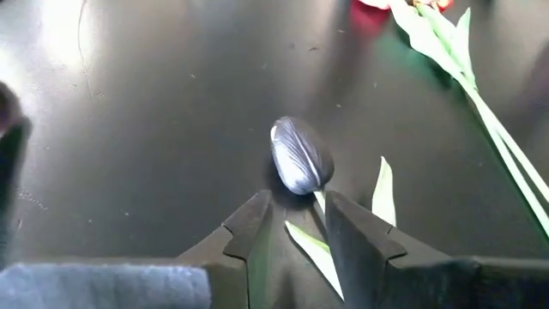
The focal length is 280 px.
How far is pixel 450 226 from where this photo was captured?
0.168 metres

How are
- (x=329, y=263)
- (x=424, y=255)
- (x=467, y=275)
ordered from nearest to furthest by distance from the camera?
1. (x=467, y=275)
2. (x=424, y=255)
3. (x=329, y=263)

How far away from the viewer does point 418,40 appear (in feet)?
0.810

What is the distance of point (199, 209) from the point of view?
16.4 centimetres

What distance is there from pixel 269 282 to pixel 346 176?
3.18 inches

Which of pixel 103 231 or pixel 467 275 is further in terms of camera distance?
pixel 103 231

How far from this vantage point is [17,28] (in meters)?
0.236

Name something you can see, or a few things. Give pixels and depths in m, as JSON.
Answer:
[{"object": "black tulip", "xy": [299, 156], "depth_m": 0.148}]

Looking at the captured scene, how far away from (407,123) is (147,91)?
19.6cm

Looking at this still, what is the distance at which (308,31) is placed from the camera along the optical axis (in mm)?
259

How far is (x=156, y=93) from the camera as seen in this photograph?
0.208m

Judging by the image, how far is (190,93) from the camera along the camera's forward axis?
0.210 m

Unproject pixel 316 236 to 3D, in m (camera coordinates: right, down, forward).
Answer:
(0.023, 0.045, 0.158)

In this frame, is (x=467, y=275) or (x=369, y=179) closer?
(x=467, y=275)

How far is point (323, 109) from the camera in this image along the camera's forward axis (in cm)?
21.0

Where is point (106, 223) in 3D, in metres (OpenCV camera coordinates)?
(-0.096, 0.038, 0.156)

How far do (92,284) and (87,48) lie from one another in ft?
0.848

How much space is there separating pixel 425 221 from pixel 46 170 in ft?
0.771
